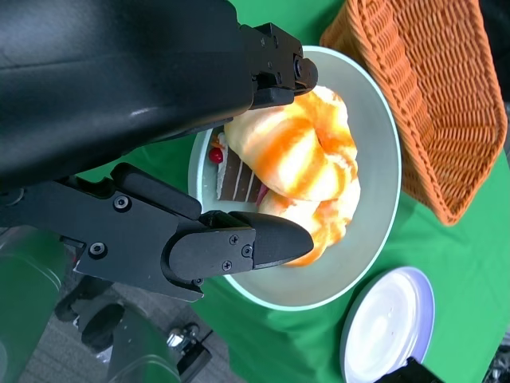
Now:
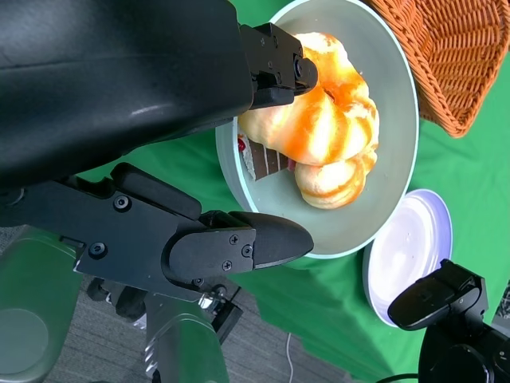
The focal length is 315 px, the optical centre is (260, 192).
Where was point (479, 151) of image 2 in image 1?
[468, 235]
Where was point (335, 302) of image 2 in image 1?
[309, 370]
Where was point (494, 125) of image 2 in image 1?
[484, 213]
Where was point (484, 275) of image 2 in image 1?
[463, 362]
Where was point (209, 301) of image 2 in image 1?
[180, 339]
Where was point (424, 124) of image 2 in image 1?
[416, 205]
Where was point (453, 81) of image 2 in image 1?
[449, 170]
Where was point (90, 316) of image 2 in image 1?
[52, 336]
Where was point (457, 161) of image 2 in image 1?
[446, 243]
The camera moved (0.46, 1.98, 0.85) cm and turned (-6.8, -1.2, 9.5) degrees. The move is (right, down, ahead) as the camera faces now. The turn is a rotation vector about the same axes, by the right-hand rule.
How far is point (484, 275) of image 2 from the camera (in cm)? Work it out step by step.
In image 1: (463, 362)
Lens distortion: small
Corrected for the turn = (463, 362) rotated by (6.8, 1.2, -9.5) degrees = (484, 284)
Disparity in y = 284 - 275 = 9 px, too small to triangulate
Estimated depth ~ 59.3 cm
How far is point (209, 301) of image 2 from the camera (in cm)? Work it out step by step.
In image 1: (180, 339)
Lens distortion: small
Corrected for the turn = (180, 339) rotated by (6.8, 1.2, -9.5) degrees = (212, 305)
Disparity in y = 305 - 301 = 4 px, too small to triangulate
Estimated depth ~ 100.5 cm
